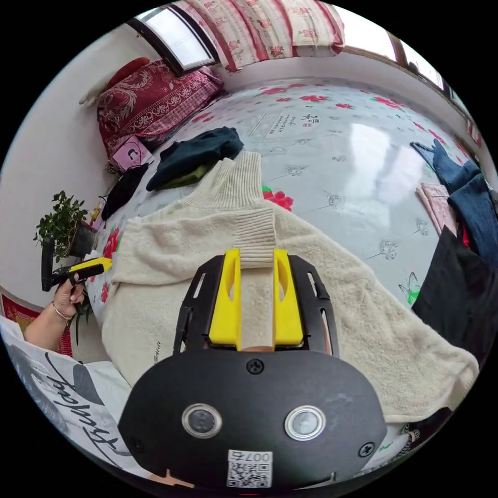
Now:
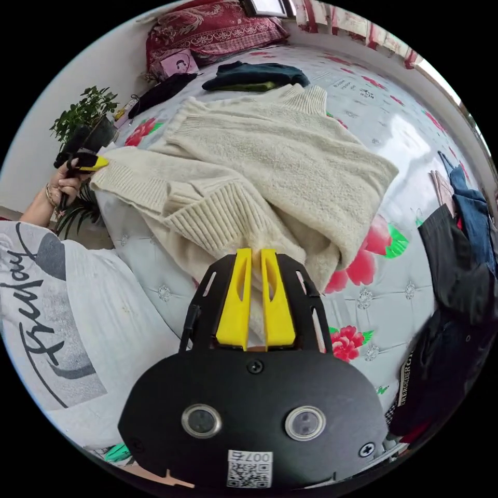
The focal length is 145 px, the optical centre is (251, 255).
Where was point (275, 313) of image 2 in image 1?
moved
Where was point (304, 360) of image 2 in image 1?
on the gripper
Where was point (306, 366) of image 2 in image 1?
on the gripper
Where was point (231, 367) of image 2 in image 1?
on the gripper
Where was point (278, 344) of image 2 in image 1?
on the gripper
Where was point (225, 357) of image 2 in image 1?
on the gripper
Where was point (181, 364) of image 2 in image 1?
on the gripper
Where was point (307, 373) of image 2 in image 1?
on the gripper
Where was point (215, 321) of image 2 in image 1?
on the gripper
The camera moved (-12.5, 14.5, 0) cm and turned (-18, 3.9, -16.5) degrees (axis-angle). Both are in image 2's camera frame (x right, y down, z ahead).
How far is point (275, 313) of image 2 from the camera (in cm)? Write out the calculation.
Match in image 1: it moved, so can't triangulate
Depth ≈ 7.0 cm
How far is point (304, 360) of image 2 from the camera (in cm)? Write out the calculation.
Match in image 1: it moves with the camera, so can't triangulate
Depth ≈ 4.5 cm
